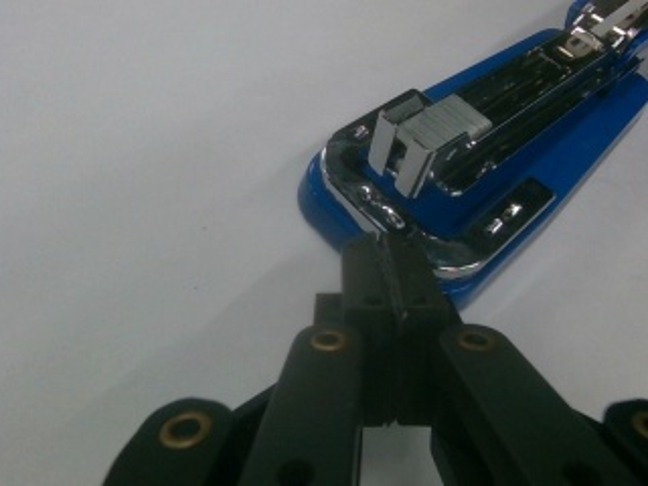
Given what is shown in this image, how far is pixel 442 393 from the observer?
0.226 feet

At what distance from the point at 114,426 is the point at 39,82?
4.55 inches

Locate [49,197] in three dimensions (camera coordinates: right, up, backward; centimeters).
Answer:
(-7.6, 1.3, -12.2)

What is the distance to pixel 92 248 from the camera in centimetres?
11.5

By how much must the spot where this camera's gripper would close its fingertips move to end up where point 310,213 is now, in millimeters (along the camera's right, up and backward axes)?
(-16, 16, -9)

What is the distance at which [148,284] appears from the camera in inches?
4.39

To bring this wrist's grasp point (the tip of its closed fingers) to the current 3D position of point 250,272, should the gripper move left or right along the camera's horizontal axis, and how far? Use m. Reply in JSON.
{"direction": "left", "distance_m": 0.032}

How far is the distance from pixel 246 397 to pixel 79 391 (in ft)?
0.12

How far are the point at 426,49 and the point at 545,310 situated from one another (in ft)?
0.37

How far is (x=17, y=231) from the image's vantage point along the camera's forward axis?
0.12 metres

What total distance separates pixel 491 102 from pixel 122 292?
104 mm

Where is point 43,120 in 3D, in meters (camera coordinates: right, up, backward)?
(-0.086, 0.038, -0.137)

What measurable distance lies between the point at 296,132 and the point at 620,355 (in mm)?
112

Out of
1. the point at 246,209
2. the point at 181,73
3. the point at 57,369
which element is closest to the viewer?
the point at 57,369

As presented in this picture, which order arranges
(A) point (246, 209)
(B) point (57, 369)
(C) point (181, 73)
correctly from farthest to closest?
1. (C) point (181, 73)
2. (A) point (246, 209)
3. (B) point (57, 369)

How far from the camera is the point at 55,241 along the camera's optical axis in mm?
115

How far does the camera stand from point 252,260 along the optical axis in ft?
0.39

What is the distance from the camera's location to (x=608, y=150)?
0.479 ft

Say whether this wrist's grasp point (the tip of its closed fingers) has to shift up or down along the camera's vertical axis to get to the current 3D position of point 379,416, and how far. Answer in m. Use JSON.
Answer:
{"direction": "down", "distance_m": 0.022}

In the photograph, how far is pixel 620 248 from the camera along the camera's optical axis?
13.0 centimetres

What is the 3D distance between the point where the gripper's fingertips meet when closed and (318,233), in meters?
0.02

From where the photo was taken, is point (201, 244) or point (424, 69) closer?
point (201, 244)

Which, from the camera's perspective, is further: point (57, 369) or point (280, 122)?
point (280, 122)

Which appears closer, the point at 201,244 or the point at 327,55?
the point at 201,244

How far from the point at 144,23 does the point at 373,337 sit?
0.15 meters

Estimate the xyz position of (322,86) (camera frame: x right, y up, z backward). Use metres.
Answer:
(0.000, 0.056, -0.157)

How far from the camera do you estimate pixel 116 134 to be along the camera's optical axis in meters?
0.14
